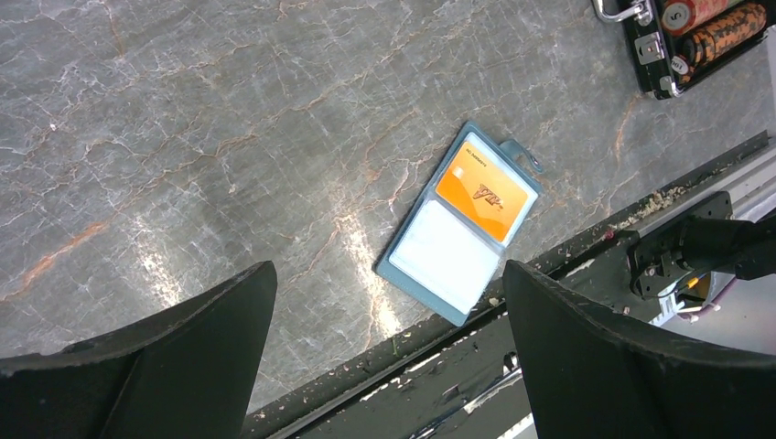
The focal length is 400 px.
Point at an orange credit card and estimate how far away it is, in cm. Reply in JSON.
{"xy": [478, 187], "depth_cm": 35.2}
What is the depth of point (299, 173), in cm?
29.9
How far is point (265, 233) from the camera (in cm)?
29.1
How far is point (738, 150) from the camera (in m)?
0.542
